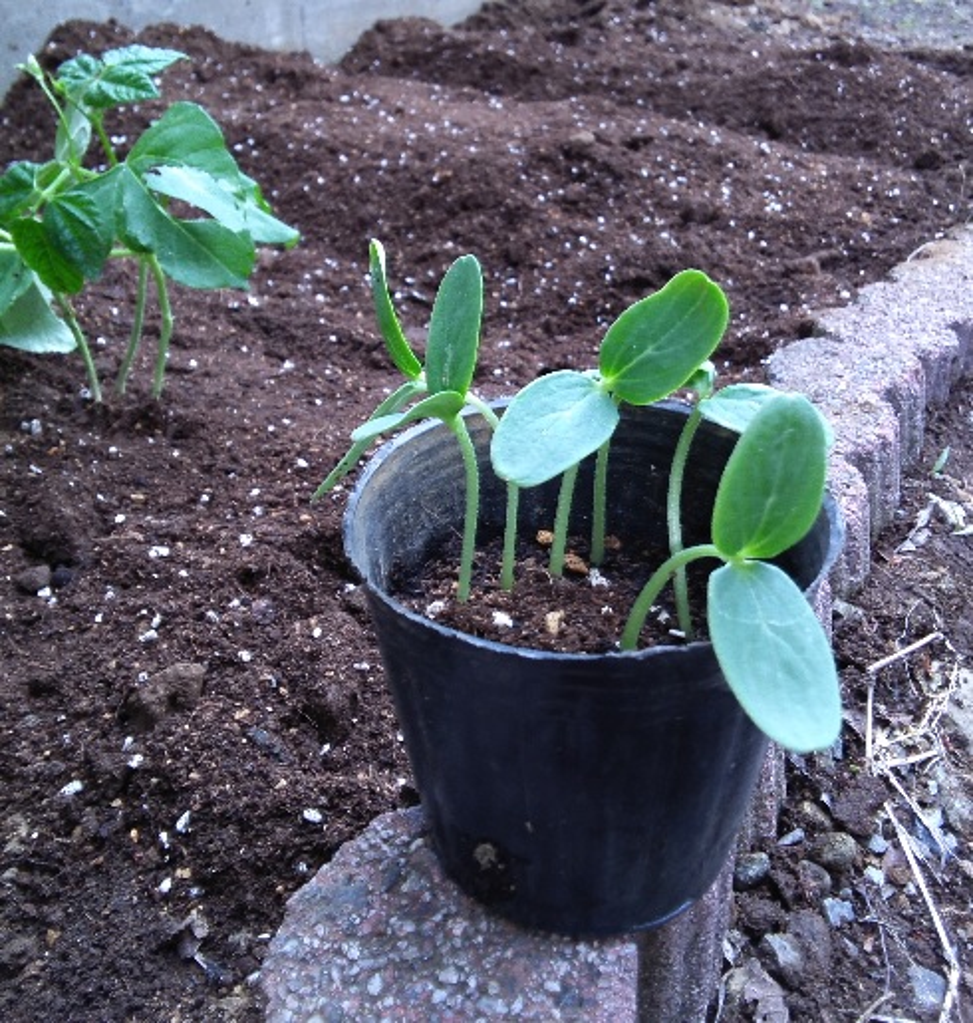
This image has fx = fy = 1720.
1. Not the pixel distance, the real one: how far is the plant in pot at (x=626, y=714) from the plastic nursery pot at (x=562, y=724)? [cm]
1.2 cm
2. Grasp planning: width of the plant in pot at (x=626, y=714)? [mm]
81 mm
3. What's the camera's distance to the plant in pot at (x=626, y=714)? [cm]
30.7 cm
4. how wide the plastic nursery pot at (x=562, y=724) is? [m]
0.102 m
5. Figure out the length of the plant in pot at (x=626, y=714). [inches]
5.0 in
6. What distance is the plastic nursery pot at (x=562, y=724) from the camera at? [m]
0.311 m
